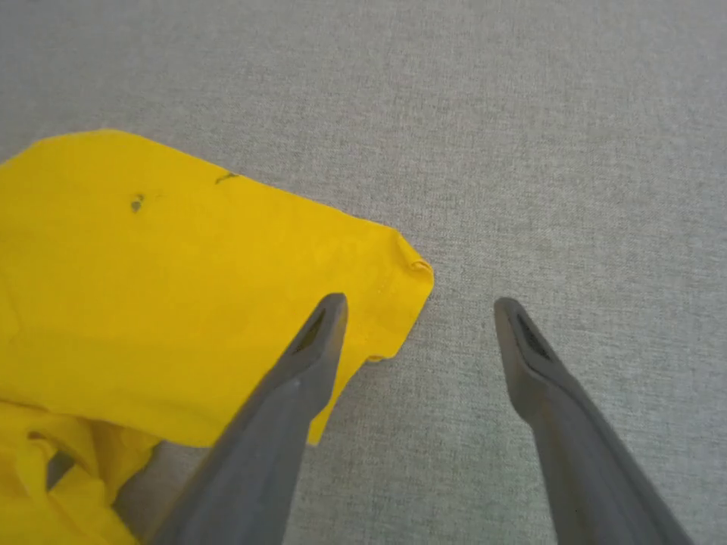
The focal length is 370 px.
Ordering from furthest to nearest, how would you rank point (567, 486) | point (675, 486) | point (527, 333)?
point (675, 486)
point (527, 333)
point (567, 486)

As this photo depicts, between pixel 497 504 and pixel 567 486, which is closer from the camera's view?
pixel 567 486

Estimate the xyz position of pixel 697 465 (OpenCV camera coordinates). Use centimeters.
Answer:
(11.8, 6.9, 11.6)

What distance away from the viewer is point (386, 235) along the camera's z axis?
5.79 inches

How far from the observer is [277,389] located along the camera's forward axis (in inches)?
2.96

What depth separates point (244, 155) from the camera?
173 mm

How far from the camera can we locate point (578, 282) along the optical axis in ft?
0.452

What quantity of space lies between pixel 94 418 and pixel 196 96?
147 millimetres

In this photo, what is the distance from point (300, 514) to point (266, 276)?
0.281 ft

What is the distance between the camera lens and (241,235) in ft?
0.505

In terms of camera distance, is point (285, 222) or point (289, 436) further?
point (285, 222)

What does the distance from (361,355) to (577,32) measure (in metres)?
0.199

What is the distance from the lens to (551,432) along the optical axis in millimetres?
67

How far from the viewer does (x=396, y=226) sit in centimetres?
15.4

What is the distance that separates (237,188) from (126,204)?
4.3 cm

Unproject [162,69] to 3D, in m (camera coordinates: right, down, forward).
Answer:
(-0.102, -0.104, 0.197)

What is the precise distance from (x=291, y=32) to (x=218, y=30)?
0.040 metres

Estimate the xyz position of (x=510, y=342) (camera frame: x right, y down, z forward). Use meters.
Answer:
(0.035, 0.017, 0.086)

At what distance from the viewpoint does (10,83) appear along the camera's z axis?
0.676 ft

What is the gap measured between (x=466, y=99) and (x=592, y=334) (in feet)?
0.392

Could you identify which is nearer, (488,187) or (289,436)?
(289,436)

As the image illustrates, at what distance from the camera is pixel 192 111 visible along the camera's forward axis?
0.185 m

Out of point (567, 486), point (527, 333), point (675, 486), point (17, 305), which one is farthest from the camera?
point (17, 305)
